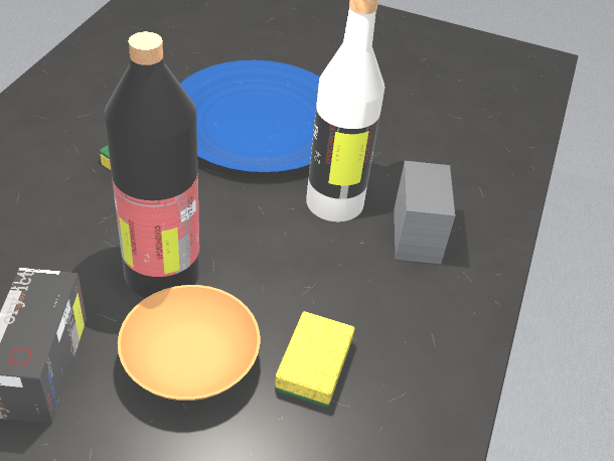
Does the bottle at <346, 117> lie beyond 2000 mm of the camera?
No
What's the distance between point <297, 235> and the bottle at <346, 117>?
About 174 mm
What's the distance between the block at <423, 212> and the plate at <255, 115>?
About 348 mm
The plate at <255, 115> vs the block at <423, 212>: how much deeper into the scene is the first?
About 235 mm
